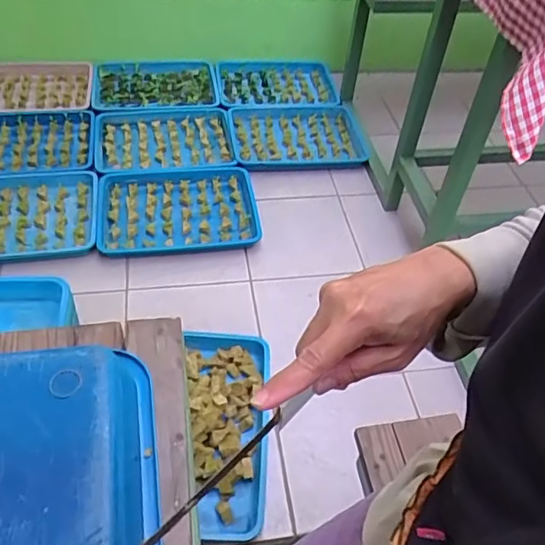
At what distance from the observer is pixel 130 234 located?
1377 mm

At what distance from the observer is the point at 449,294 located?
0.346 meters

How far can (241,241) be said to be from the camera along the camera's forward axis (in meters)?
1.363

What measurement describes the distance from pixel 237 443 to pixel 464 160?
0.720 meters

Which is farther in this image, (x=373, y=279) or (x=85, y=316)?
(x=85, y=316)

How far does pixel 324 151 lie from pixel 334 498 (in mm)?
1003

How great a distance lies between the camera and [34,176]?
1.479 meters

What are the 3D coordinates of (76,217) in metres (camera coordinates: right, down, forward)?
(-0.503, -0.142, 1.386)

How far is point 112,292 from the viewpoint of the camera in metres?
1.271

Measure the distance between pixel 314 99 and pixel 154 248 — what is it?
0.831 metres

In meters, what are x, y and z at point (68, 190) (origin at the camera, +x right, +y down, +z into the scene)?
(-0.552, -0.221, 1.464)

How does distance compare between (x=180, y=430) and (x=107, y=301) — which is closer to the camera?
(x=180, y=430)

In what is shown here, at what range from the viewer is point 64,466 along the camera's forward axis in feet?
0.991

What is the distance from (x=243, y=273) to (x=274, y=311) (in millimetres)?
125

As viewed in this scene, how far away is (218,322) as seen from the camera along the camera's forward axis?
1260 millimetres

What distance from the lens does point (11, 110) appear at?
1.718 meters

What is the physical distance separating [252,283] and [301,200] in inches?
12.94

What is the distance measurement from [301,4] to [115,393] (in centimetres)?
181.0

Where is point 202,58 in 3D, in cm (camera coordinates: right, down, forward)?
(-24.4, -74.6, 188.6)

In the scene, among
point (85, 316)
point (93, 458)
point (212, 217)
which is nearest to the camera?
point (93, 458)

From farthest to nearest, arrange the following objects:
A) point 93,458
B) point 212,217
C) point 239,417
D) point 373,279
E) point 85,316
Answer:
1. point 212,217
2. point 85,316
3. point 239,417
4. point 373,279
5. point 93,458

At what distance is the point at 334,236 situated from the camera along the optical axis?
56.62 inches
